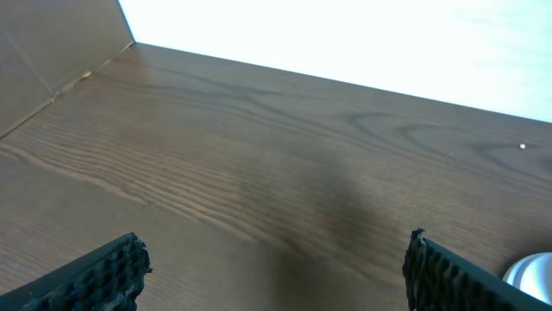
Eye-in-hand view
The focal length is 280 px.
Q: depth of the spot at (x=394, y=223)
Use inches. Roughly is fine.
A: 13 in
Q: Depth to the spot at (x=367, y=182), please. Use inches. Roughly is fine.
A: 15 in
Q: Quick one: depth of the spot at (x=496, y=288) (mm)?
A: 63 mm
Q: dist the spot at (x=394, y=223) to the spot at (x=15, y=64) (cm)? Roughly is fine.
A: 62 cm
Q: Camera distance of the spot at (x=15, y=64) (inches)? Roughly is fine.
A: 18 in
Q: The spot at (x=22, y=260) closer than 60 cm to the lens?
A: Yes
